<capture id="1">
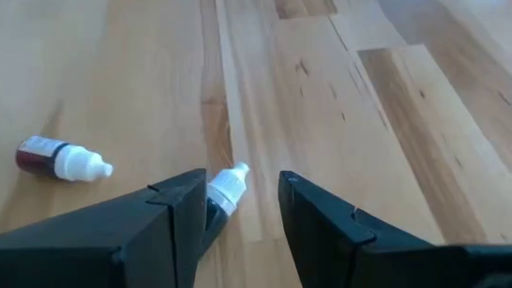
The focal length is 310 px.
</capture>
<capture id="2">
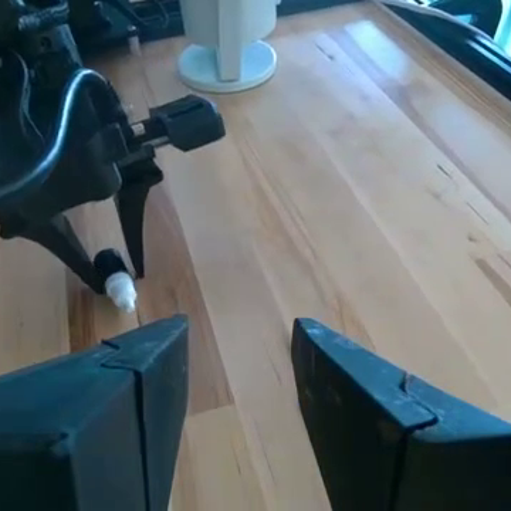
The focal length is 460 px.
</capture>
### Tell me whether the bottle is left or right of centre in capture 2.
Left

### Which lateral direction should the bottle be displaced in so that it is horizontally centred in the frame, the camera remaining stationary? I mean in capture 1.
Right

